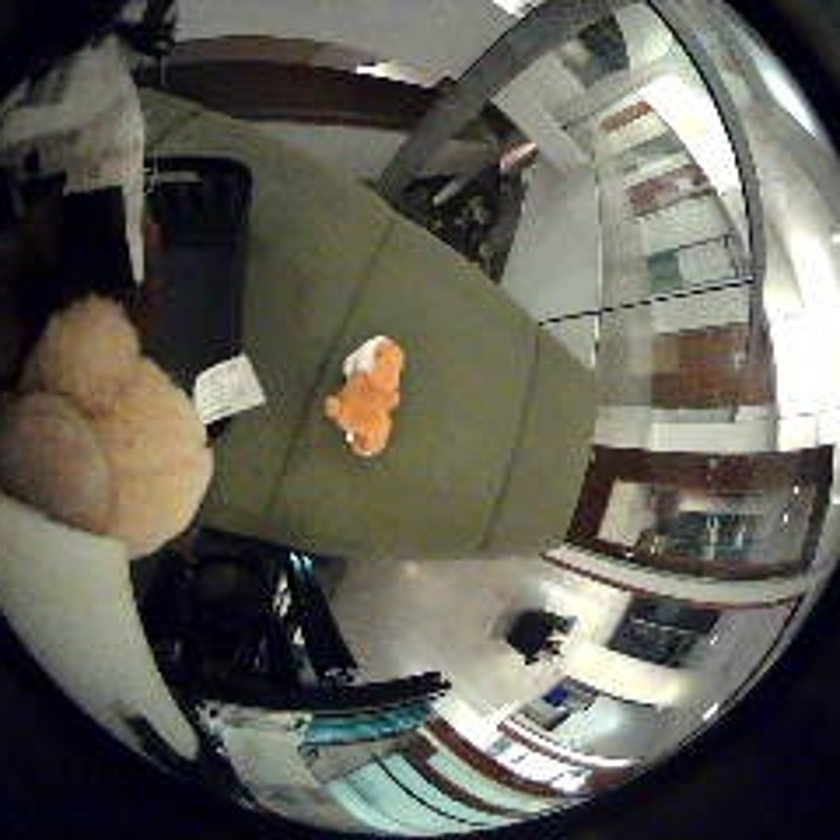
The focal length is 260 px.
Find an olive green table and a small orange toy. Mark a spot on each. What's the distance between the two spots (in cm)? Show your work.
Olive green table: pixel (407, 281), depth ~ 56.2 cm
Small orange toy: pixel (365, 393), depth ~ 41.5 cm
Offset in the image plane ~ 23.5 cm
Depth offset = 56.2 - 41.5 = 14.7 cm
Distance = sqrt(offset in the image plane**2 + depth offset**2) = sqrt(23.5**2 + 14.7**2) = 27.7 cm
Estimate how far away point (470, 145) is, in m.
4.26
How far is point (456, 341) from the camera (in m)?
0.61
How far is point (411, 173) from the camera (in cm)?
447.5
